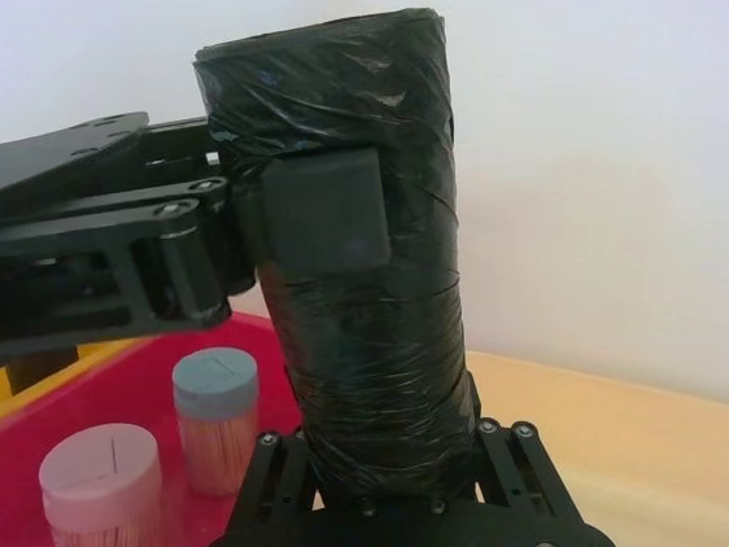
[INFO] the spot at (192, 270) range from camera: 8.1 centimeters
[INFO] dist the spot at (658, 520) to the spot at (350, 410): 25.5 centimeters
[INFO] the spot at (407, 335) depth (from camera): 10.0 centimeters
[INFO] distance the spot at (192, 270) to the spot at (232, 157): 2.2 centimeters
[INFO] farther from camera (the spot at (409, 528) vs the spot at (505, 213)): the spot at (505, 213)
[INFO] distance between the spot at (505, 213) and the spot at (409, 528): 23.5 centimeters
